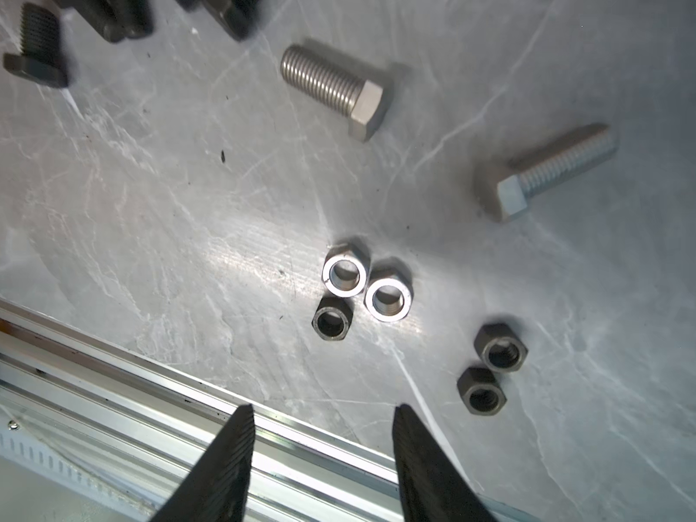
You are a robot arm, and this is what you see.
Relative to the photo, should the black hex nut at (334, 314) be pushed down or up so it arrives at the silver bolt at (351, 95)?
up
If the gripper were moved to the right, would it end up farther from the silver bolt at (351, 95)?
no
